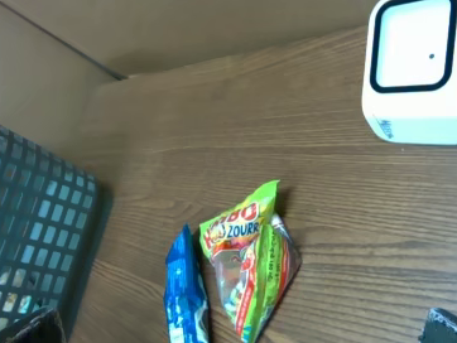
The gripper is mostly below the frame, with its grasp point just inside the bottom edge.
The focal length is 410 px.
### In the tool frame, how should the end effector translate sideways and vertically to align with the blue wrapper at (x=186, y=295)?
left: 66mm and down: 254mm

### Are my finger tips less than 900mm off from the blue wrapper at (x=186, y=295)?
yes

